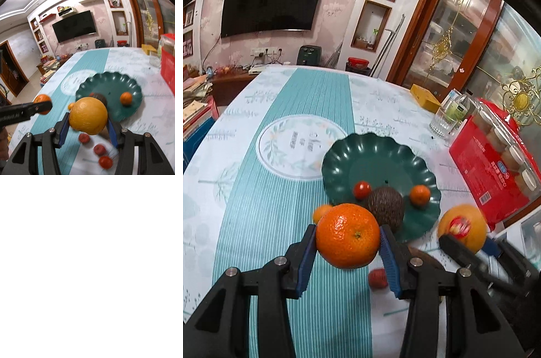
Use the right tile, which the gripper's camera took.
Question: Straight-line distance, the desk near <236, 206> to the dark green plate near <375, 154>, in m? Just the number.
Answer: 0.288

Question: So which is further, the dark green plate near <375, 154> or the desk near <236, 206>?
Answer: dark green plate

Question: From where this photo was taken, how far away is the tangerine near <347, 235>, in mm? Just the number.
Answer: 99

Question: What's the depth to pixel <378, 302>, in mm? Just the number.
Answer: 197

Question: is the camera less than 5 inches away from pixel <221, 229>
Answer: no

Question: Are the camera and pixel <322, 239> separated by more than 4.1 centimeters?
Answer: yes

